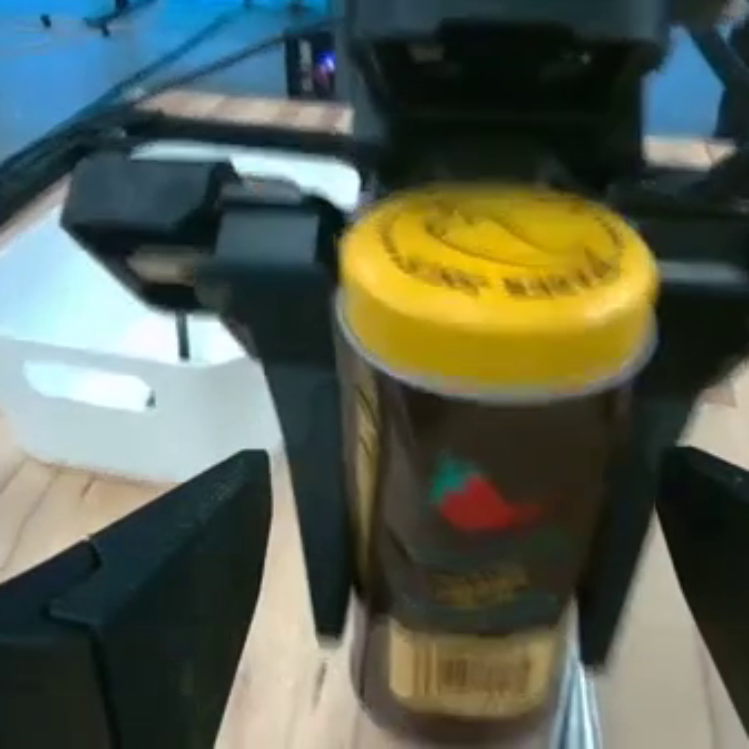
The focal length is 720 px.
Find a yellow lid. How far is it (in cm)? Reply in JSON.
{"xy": [498, 294], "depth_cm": 9.7}
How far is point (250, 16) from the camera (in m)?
4.17
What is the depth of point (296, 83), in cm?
243.4
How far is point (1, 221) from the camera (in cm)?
50.9
